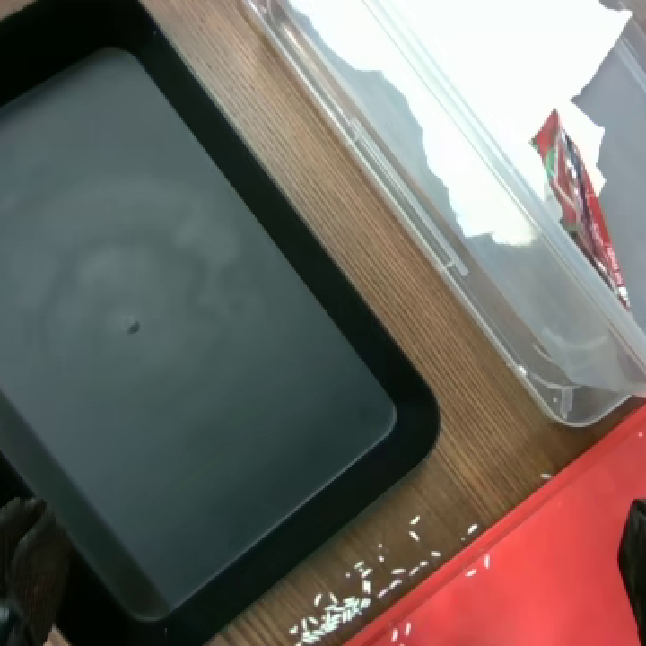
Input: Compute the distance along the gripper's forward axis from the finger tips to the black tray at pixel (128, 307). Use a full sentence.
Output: Only counting the approach direction, the black tray at pixel (128, 307) is forward of the fingertip plane by 19.4 centimeters.
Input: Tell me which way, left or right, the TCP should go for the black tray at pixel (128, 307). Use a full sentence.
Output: The black tray at pixel (128, 307) is positioned to the gripper's left.
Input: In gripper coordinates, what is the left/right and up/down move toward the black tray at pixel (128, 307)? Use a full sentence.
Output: The in-plane displacement from the gripper axis to the black tray at pixel (128, 307) amounts to 10.8 centimeters left and 4.9 centimeters down.
